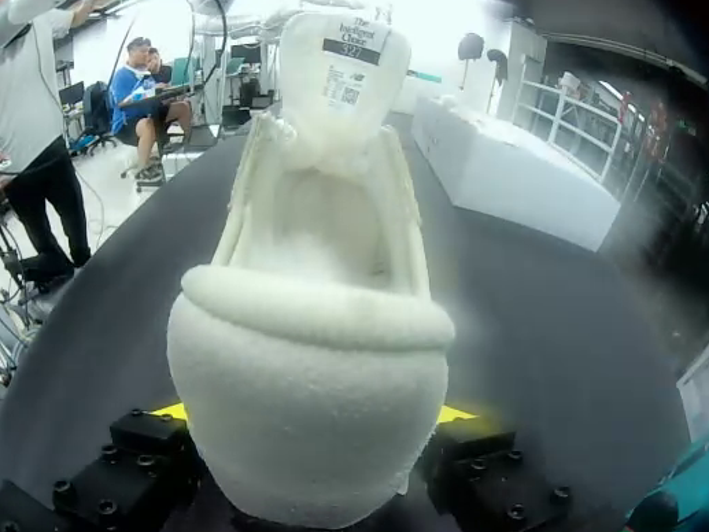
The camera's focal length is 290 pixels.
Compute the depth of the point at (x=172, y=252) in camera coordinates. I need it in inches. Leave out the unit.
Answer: 8.0
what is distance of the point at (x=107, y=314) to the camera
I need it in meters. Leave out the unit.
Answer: 0.147
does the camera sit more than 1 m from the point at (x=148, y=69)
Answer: yes
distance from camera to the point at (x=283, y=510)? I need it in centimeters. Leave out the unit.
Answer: 6.1
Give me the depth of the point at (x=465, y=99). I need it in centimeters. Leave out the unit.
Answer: 367.3
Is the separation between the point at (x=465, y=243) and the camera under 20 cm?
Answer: no
